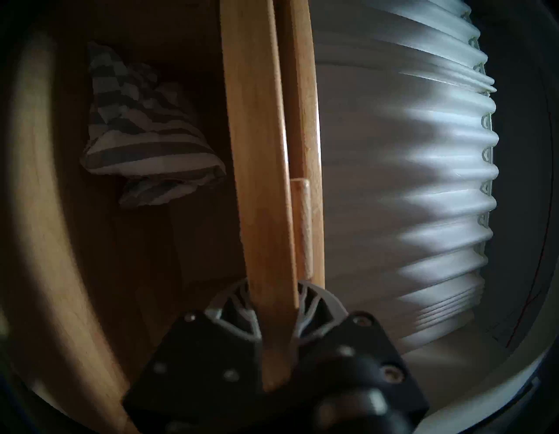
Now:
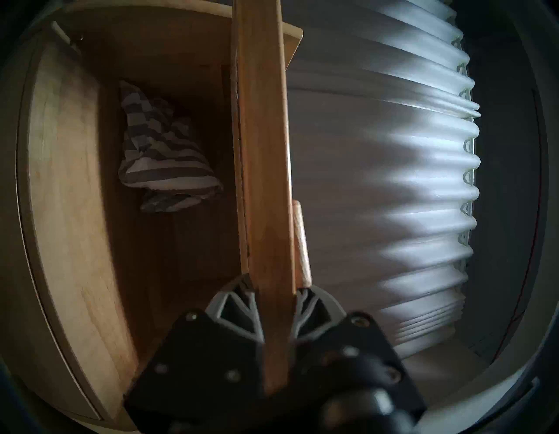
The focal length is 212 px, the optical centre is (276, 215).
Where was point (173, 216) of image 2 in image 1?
[171, 209]
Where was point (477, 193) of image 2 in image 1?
[496, 171]
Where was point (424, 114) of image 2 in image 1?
[441, 87]
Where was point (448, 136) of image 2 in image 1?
[466, 111]
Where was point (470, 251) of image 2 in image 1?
[490, 233]
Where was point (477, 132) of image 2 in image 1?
[494, 108]
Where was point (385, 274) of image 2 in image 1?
[405, 260]
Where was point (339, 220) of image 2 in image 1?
[355, 204]
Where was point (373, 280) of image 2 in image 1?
[394, 267]
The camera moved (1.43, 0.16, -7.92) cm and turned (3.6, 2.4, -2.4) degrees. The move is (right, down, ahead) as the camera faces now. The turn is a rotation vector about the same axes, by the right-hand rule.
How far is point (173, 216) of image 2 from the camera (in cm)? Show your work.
Same point in image 1: (171, 209)
Lens distortion: small
Without the rotation = (171, 209) rotated by (-3.6, -2.4, 2.4) degrees = (160, 218)
Parallax in x = 160 - 173 = -13 px
Pixels from centre = 160 - 276 = -116 px
Depth = (focal length · move right - pixels from centre · move ahead) / parallax = (212 · 1.43 - (-116) · (-7.92)) / (-13) = (303.16 - 918.72) / (-13) = -615.56 / (-13) = 47.4 cm
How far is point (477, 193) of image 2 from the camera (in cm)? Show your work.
Same point in image 1: (496, 171)
Lens distortion: too large to triangulate
Depth ≈ 135.0 cm
